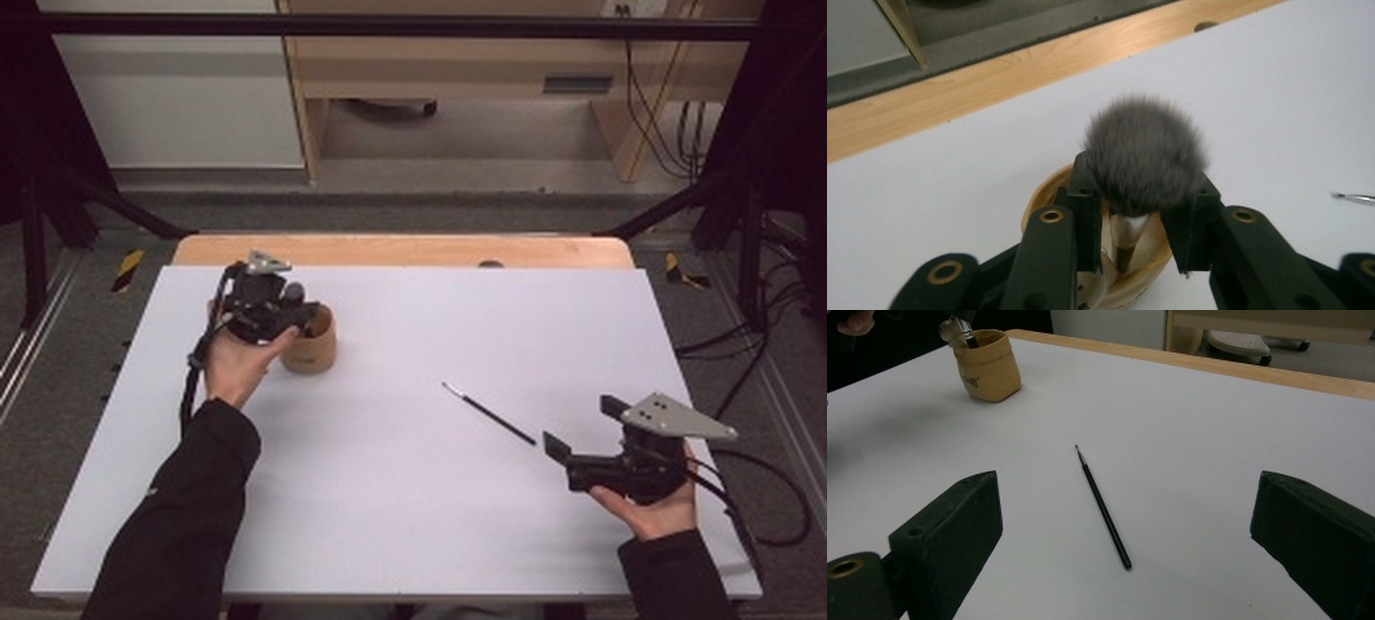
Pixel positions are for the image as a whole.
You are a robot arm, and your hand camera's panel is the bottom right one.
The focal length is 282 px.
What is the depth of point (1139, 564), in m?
0.203
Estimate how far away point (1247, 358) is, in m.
1.715
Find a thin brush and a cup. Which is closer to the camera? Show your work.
Thin brush: pixel (1103, 504), depth ≈ 24.2 cm
Cup: pixel (987, 371), depth ≈ 36.7 cm
Depths: 24.2 < 36.7
Answer: thin brush
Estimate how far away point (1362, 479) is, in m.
0.241
